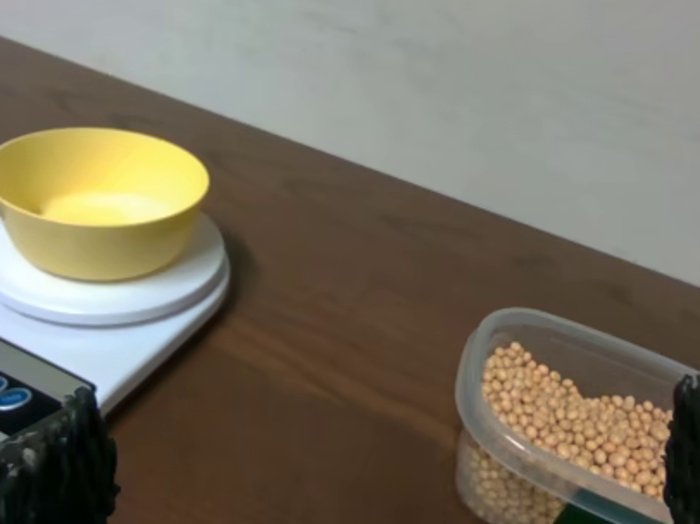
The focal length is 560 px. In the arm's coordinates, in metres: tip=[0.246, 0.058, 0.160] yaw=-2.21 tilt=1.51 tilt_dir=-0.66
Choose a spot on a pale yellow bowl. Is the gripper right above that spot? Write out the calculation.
Pale yellow bowl: at (99, 190)
Spot straight below the gripper: below the image
Gap right in the image ≈ -0.163 m
Gap up in the image ≈ 0.264 m
Image right, in the arm's axes = (cos(yaw), sin(yaw)) = (cos(-2.21), sin(-2.21)) = (-0.597, -0.803)
Image up, in the arm's axes = (-sin(yaw), cos(yaw)) = (0.803, -0.597)
Move = gap right * image right + gap up * image up = -0.163 * (-0.597, -0.803) + 0.264 * (0.803, -0.597) = (0.309, -0.027) m
Target = tip + move = (0.246, 0.058) + (0.309, -0.027) = (0.555, 0.031) m
Length of the move = sqrt(0.309^2 + (-0.027)^2) = 0.310 m
Lined up (within 0.02 m)? 0.310 >= 0.02, so no
